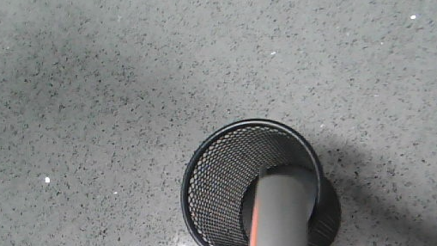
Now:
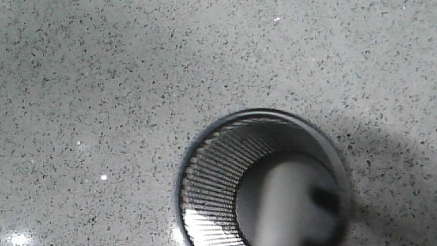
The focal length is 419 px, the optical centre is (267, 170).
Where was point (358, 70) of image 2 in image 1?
[344, 95]
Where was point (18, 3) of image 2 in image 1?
[38, 40]
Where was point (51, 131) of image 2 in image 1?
[66, 152]
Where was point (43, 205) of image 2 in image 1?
[56, 219]
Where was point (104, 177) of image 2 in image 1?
[115, 192]
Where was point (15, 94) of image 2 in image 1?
[33, 120]
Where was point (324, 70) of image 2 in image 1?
[315, 95]
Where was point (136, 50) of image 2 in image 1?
[147, 80]
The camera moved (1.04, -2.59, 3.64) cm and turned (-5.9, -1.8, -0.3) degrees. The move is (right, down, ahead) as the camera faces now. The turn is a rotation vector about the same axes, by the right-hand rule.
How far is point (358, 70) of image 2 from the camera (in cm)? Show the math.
Same point in image 1: (344, 95)
Lens distortion: small
Without the rotation = (344, 95) rotated by (5.9, 1.8, 0.3) degrees = (360, 49)
Disparity in y = 49 − 70 = -21 px
Pixels from centre = 49 − 170 = -121 px
Depth = (focal length × move down − pixels from centre × move ahead) ÷ disparity = (419 × (-2.59) − (-121) × 3.64) ÷ (-21) = (-1085.21 − (-440.44)) ÷ (-21) = -644.77 ÷ (-21) = 30.7 cm
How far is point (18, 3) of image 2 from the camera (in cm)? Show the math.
Same point in image 1: (38, 40)
Lens distortion: small
Without the rotation = (38, 40) rotated by (5.9, 1.8, 0.3) degrees = (47, -8)
Disparity in x = 47 − 18 = 29 px
Pixels from centre = 47 − 267 = -220 px
Depth = (focal length × move right − pixels from centre × move ahead) ÷ disparity = (419 × 1.04 − (-220) × 3.64) ÷ 29 = (435.76 − (-800.8)) ÷ 29 = 1236.56 ÷ 29 = 42.6 cm
